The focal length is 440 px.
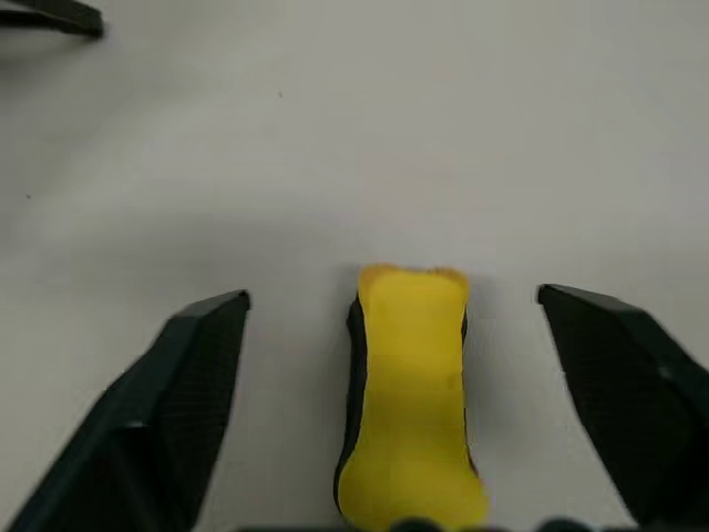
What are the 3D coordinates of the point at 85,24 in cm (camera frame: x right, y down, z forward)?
(-12.5, -11.4, 20.4)

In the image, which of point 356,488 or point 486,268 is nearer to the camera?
point 356,488

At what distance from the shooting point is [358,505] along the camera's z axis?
0.357ft

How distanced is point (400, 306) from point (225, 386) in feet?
0.198

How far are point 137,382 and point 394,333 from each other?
0.077 metres

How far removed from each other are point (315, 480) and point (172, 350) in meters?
0.074

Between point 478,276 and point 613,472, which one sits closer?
point 613,472

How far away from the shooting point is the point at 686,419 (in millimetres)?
62

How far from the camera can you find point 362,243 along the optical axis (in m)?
0.164

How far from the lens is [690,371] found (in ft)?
0.211

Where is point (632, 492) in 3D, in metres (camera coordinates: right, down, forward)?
(0.047, 0.037, 0.071)

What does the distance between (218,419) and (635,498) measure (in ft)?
0.238

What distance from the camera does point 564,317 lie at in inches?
3.72

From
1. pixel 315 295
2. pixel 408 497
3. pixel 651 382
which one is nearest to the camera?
pixel 651 382

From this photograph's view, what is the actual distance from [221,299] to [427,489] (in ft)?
0.225

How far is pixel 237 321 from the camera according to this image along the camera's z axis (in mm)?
97

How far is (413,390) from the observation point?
11.9 cm

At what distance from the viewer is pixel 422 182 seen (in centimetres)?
18.0

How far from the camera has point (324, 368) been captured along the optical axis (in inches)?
5.47

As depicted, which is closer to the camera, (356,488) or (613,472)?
(613,472)

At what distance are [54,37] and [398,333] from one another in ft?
0.750

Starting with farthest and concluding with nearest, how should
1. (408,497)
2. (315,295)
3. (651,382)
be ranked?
1. (315,295)
2. (408,497)
3. (651,382)

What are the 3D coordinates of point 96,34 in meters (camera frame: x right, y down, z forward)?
(-0.126, -0.116, 0.217)
